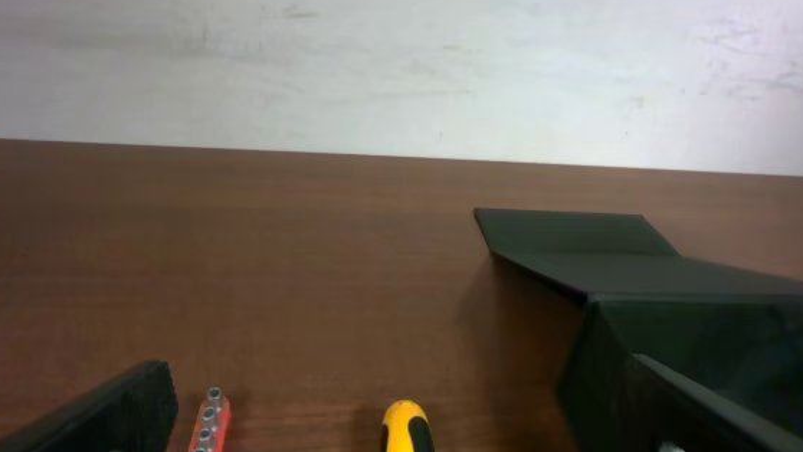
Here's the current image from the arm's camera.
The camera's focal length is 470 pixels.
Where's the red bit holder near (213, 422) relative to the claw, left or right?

left

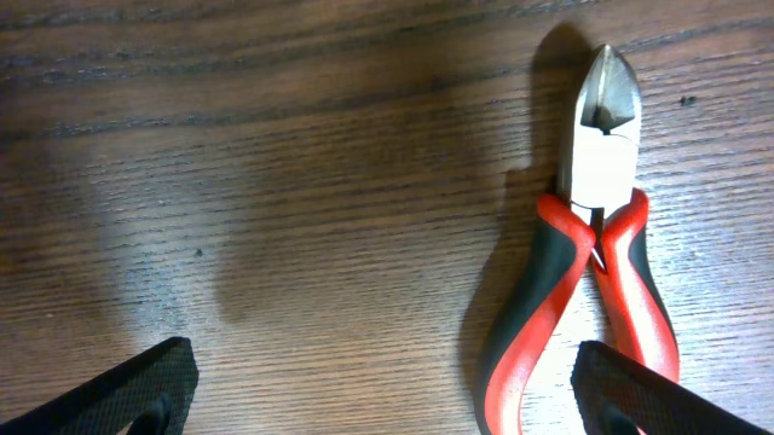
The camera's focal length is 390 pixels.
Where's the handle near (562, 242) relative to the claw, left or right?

right

